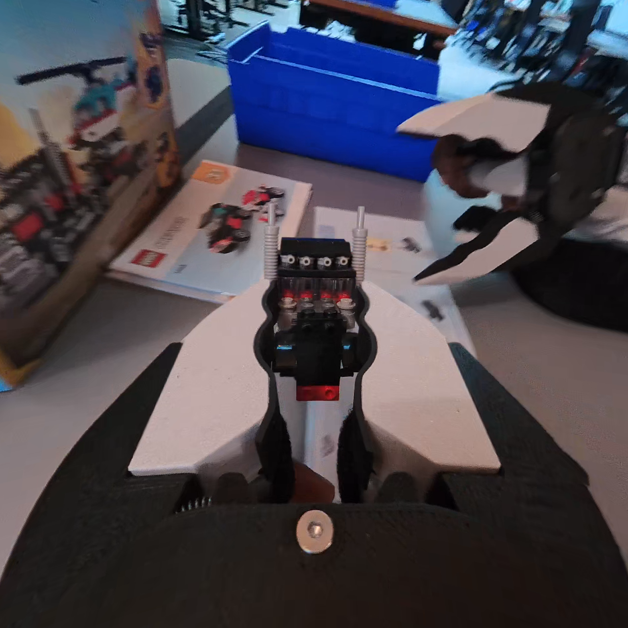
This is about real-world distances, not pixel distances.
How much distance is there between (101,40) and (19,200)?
0.12 meters

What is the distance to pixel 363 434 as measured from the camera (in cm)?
7.1

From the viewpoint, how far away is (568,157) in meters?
0.20

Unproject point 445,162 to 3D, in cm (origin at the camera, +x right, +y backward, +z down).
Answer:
(10.0, -24.5, -11.7)

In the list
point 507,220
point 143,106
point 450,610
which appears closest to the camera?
point 450,610

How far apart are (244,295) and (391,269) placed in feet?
0.71

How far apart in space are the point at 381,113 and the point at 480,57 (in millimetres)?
6001

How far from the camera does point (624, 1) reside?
4012mm

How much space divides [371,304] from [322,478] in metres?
0.12

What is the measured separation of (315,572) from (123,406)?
5.5cm

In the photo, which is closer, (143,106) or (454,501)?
(454,501)

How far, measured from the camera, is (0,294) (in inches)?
6.41

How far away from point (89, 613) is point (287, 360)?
3.32 inches

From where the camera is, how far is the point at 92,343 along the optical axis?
8.23 inches

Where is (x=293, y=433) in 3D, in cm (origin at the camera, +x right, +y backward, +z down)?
(-1.2, -19.1, 6.9)

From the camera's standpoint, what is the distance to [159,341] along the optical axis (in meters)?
0.22

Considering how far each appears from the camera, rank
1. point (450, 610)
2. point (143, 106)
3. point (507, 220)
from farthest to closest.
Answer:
point (143, 106)
point (507, 220)
point (450, 610)

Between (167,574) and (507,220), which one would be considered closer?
(167,574)

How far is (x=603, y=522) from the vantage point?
0.05m

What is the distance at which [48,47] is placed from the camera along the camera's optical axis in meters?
0.16

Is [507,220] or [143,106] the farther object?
[143,106]

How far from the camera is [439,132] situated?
184 mm

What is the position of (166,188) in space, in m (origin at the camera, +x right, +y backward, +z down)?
(-0.147, -0.321, -0.126)
